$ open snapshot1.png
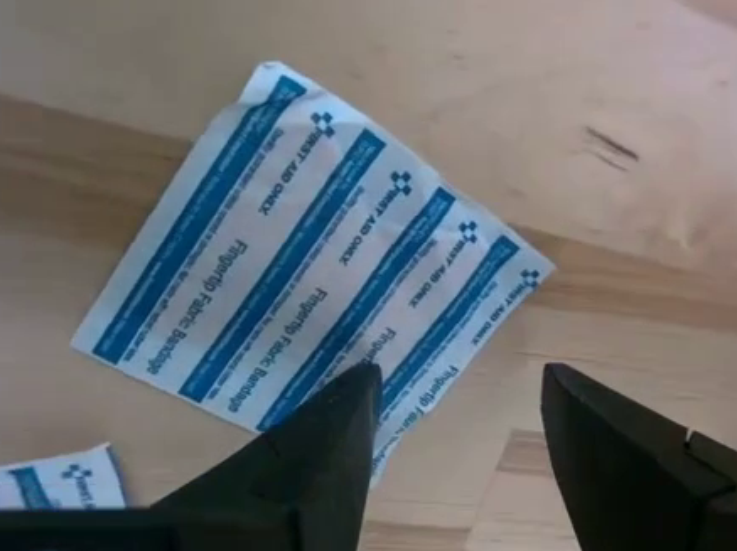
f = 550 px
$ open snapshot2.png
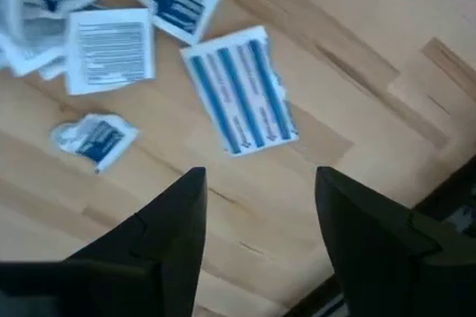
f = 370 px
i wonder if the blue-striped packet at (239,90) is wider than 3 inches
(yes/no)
no
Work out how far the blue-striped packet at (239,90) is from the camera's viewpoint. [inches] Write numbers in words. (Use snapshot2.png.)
ten inches
